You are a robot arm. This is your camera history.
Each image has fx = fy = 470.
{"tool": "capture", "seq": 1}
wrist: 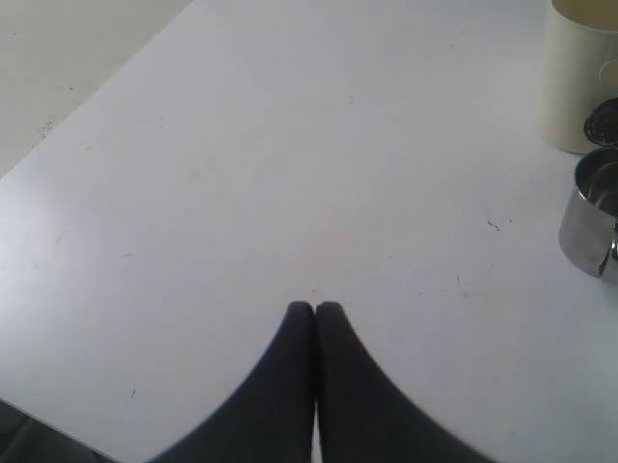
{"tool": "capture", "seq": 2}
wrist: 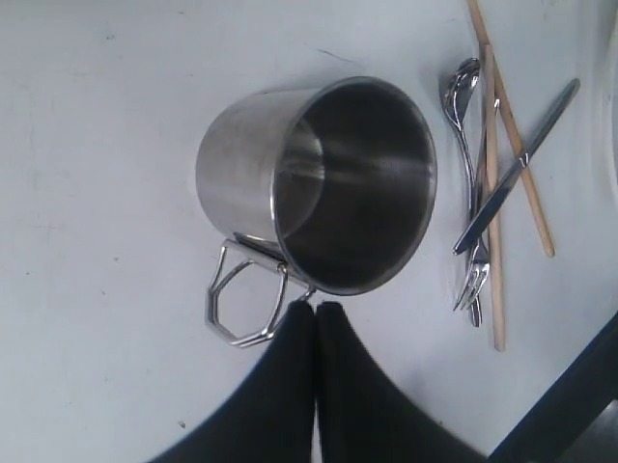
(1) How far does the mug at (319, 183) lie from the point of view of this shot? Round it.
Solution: about 25 centimeters
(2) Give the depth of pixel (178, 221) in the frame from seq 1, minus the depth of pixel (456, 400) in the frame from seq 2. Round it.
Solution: 15 centimeters
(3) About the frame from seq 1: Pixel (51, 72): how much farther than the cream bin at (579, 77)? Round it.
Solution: about 39 centimeters
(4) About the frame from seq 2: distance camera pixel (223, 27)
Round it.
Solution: about 23 centimeters
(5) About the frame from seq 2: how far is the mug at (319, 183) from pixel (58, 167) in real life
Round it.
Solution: about 12 centimeters
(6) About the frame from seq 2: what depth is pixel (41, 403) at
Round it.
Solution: about 20 centimeters
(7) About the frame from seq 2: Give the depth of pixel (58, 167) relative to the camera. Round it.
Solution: about 19 centimeters
